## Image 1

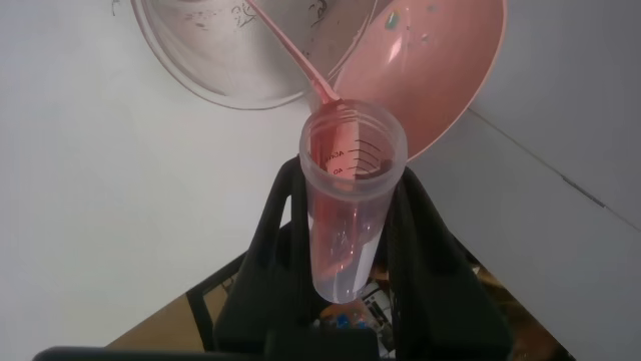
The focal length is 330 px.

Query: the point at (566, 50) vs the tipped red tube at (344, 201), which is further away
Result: the point at (566, 50)
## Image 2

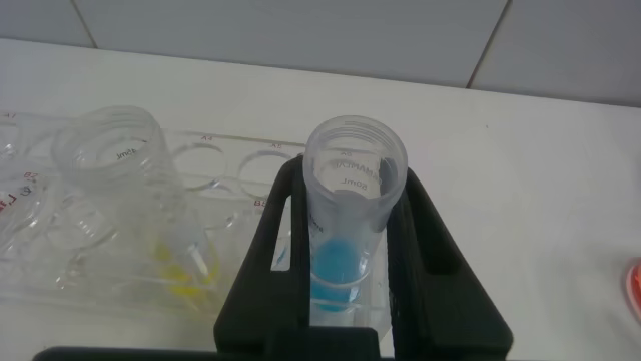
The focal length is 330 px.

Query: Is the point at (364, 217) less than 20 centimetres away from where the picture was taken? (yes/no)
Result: yes
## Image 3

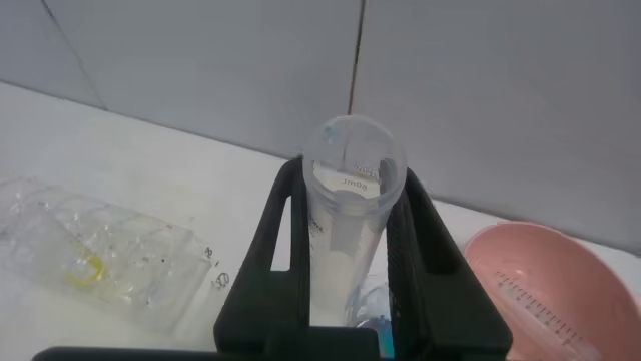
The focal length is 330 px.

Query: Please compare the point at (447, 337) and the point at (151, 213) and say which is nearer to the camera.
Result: the point at (447, 337)
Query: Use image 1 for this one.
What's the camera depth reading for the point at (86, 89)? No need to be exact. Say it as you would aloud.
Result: eighteen centimetres
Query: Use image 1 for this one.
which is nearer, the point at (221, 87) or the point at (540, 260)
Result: the point at (221, 87)
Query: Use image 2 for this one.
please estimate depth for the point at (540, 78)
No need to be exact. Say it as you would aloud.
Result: thirty-two centimetres
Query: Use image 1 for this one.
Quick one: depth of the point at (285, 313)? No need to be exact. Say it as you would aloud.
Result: seven centimetres
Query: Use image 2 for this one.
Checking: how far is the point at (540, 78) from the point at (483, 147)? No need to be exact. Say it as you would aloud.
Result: eleven centimetres
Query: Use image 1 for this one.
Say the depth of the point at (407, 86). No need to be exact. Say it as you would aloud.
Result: twenty-nine centimetres
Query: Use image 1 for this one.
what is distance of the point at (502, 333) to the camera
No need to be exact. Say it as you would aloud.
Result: six centimetres
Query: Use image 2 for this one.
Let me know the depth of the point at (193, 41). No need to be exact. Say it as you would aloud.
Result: thirty-three centimetres
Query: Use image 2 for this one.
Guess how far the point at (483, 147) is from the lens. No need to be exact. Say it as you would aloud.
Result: twenty-eight centimetres
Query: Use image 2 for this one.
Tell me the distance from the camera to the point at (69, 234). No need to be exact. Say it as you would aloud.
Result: nineteen centimetres
